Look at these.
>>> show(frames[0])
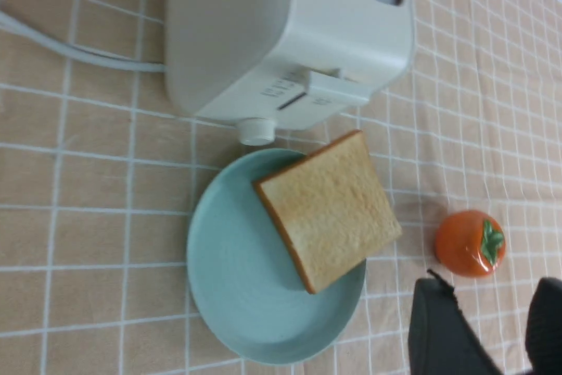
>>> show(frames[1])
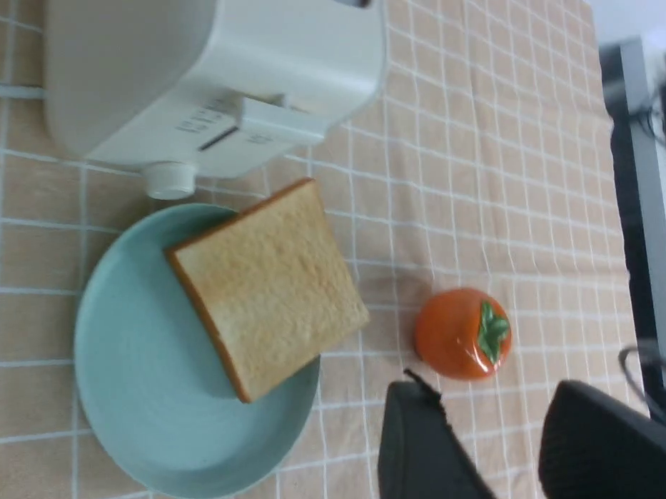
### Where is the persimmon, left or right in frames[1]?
Right.

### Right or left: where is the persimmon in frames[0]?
Right.

